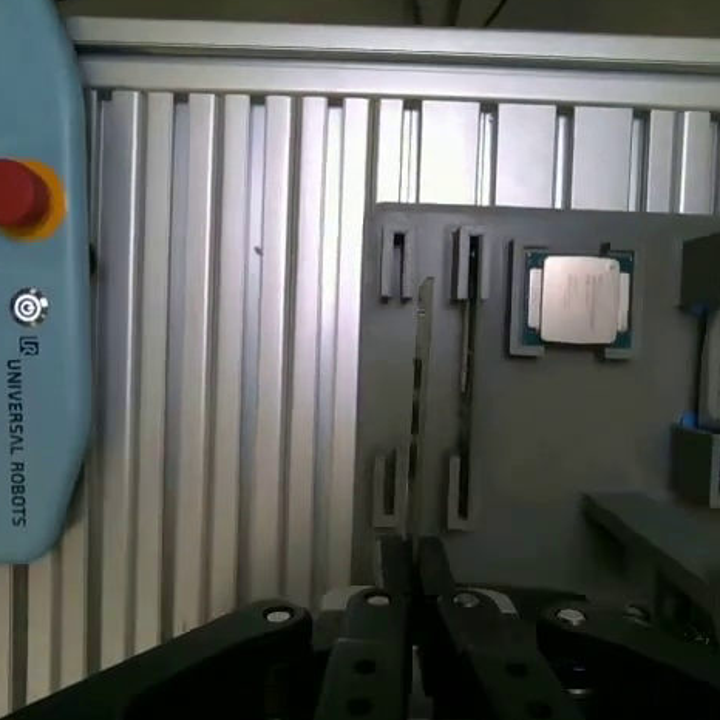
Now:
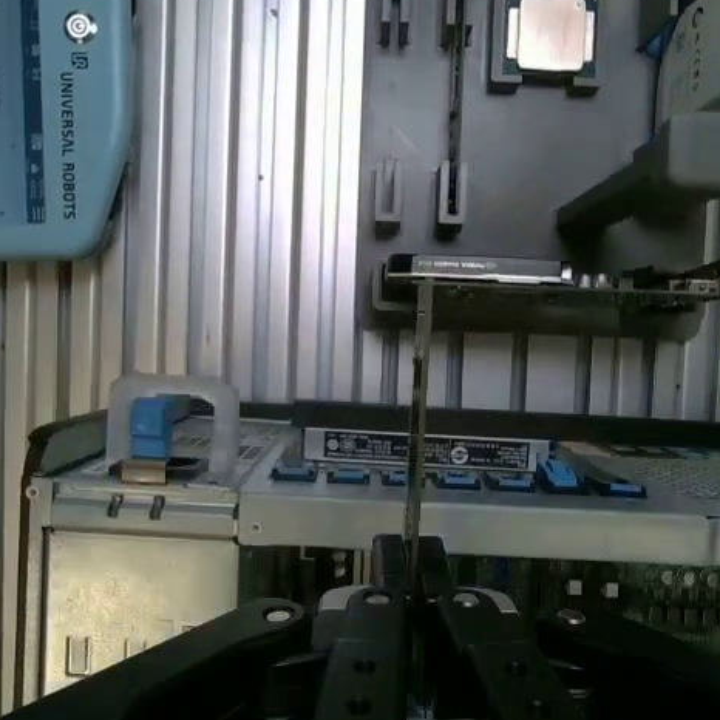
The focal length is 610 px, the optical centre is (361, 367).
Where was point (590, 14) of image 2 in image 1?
[625, 276]
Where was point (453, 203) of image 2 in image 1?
[464, 503]
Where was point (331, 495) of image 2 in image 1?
out of view
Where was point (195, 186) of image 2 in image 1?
[167, 457]
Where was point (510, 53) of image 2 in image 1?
[531, 321]
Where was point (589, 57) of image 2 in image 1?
[623, 328]
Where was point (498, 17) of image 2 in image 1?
[517, 280]
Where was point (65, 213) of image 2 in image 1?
[14, 519]
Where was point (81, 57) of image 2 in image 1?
[30, 343]
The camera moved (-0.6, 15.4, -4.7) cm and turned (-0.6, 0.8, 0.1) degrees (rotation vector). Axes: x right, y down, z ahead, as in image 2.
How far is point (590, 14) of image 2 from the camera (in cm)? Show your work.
Same point in image 1: (625, 276)
Lens distortion: small
With the camera's turn undone = (625, 276) rotated by (0.6, -0.8, -0.1) degrees = (615, 270)
Parallax in y = 270 - 14 = 256 px
Pixels from centre = 270 - 367 = -97 px
Depth = (focal length * move down - pixels from centre * move ahead) / parallax = (610 * 15.4 - (-97) * (-4.7)) / 256 = (9394 - 455.9) / 256 = 8938.1 / 256 = 34.9 cm
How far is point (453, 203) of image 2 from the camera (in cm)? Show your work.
Same point in image 1: (464, 503)
Lens distortion: small
With the camera's turn undone = (464, 503) rotated by (0.6, -0.8, -0.1) degrees = (455, 496)
Parallax in y = 496 - 203 = 293 px
Pixels from centre = 496 - 367 = 129 px
Depth = (focal length * move down - pixels from centre * move ahead) / parallax = (610 * 15.4 - 129 * (-4.7)) / 293 = (9394 - (-606.3)) / 293 = 10000.3 / 293 = 34.1 cm
